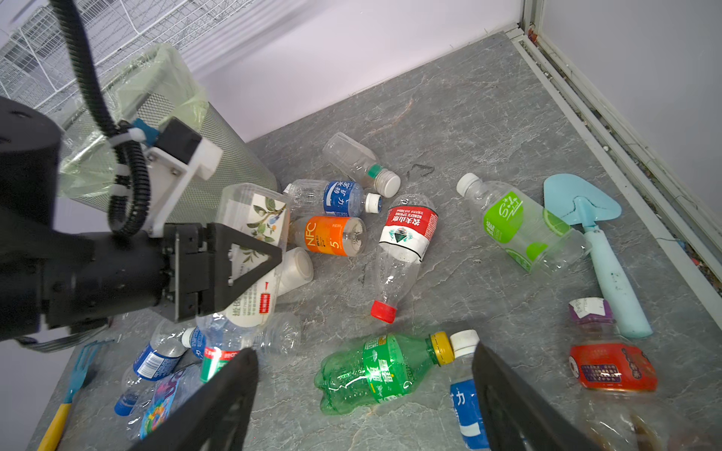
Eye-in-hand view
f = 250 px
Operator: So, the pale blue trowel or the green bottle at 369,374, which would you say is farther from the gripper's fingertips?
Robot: The pale blue trowel
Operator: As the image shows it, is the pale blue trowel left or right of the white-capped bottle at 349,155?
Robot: Right
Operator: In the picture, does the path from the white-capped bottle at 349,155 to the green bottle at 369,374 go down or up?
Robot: Down
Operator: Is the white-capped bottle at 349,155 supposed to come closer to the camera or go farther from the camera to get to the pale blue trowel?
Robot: Closer
